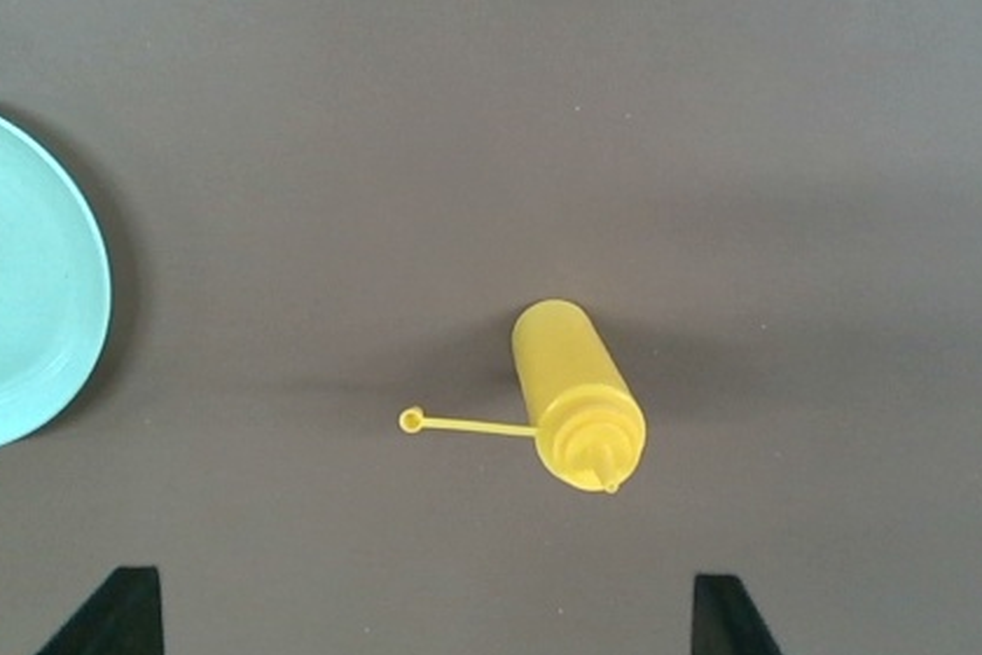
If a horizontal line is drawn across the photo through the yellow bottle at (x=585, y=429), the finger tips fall below it.
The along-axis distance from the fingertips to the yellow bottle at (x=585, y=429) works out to 20.6cm.
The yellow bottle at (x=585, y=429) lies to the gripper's right.
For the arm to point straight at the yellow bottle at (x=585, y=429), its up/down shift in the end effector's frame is 3.3cm down.
